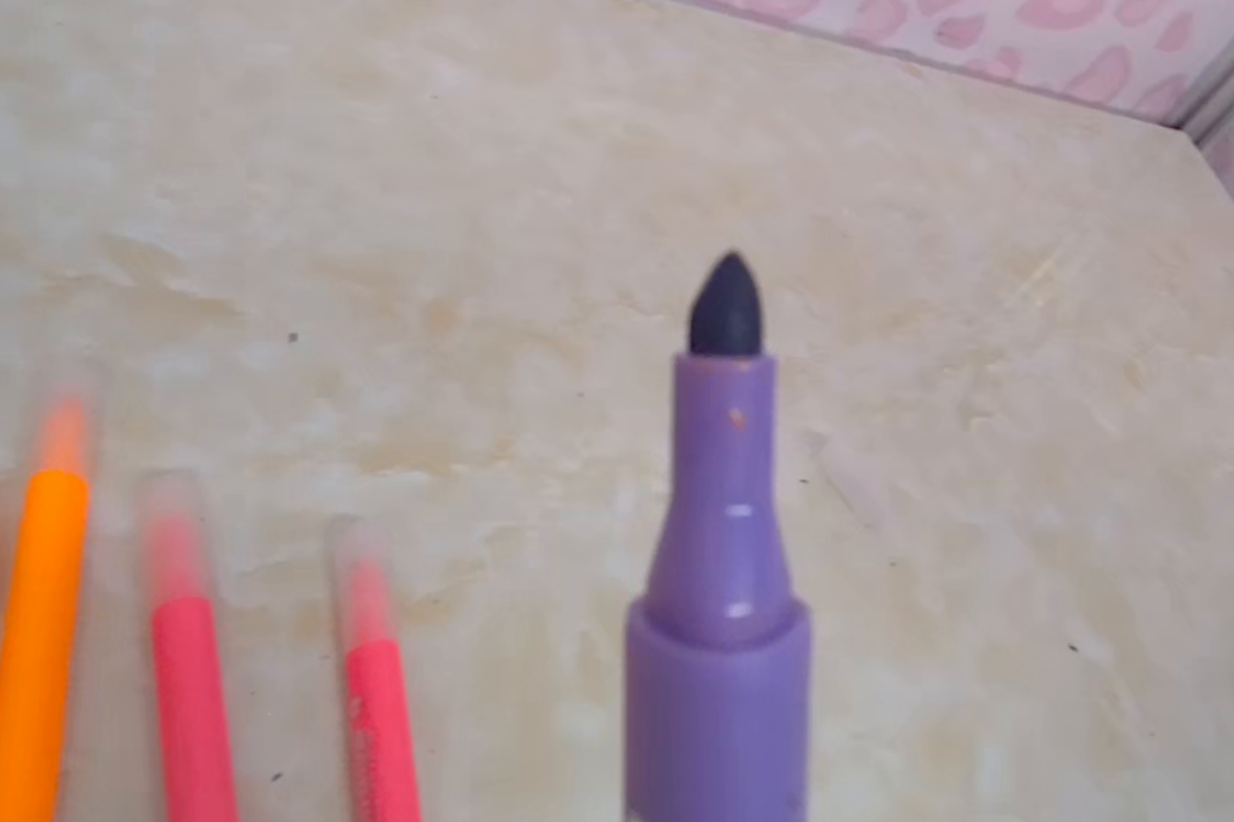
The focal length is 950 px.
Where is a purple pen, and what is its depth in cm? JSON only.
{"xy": [717, 625], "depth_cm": 6.9}
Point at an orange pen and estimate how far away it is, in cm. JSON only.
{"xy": [23, 766], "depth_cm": 21.9}
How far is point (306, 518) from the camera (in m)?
0.29
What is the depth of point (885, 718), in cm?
34.0
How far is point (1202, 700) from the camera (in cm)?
41.2
